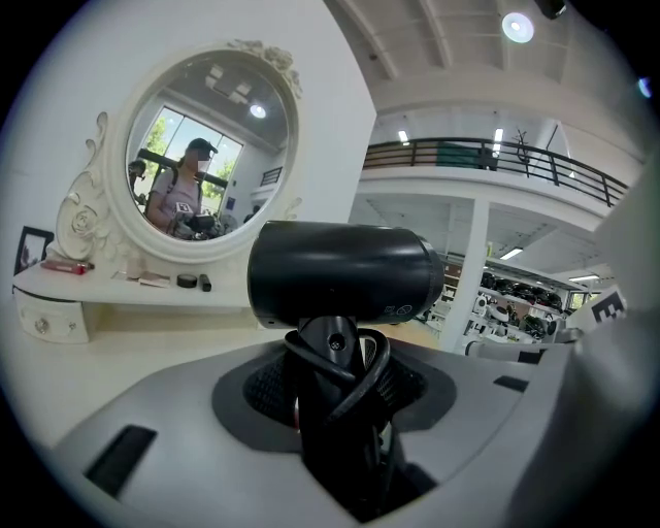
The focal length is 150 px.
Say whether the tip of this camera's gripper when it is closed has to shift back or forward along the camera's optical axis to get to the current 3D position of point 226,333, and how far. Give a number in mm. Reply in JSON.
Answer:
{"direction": "forward", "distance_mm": 217}

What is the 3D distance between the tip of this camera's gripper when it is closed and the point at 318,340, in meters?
0.028

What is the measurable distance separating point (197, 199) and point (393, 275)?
468 millimetres

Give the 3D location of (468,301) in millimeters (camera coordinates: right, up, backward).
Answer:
(1819, -519, -1646)

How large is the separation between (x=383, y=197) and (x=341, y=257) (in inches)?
130.93

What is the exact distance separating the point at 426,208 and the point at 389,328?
294.2 cm

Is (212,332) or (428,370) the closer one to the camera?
(428,370)

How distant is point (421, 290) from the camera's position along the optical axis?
0.326ft

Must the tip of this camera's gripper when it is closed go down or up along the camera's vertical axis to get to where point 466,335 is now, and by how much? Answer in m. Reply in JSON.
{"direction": "down", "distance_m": 1.051}

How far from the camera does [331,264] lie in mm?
94

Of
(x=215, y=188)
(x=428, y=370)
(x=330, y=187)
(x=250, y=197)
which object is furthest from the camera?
(x=330, y=187)

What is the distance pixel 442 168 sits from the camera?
2.042m

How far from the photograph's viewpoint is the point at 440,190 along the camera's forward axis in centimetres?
211.3

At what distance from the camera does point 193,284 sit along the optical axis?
29.7 cm

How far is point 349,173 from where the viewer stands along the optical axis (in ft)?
2.415

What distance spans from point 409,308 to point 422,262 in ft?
0.112

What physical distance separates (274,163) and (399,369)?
569 mm

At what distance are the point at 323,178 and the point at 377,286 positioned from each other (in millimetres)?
624

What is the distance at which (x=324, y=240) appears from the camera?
9.7cm

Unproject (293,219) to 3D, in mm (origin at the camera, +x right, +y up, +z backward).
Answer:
(-132, 151, -517)

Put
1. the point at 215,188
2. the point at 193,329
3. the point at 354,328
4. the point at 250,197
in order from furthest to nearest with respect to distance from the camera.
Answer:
the point at 250,197 > the point at 215,188 > the point at 193,329 > the point at 354,328

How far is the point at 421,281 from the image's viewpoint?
0.325 feet

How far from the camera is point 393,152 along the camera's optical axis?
2.768 m

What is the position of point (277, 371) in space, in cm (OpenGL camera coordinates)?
(-3.2, -6.4, -7.8)

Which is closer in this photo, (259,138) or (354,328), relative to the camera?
(354,328)

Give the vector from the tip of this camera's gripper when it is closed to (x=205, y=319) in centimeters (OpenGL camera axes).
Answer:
(-31.8, -8.6, -19.9)
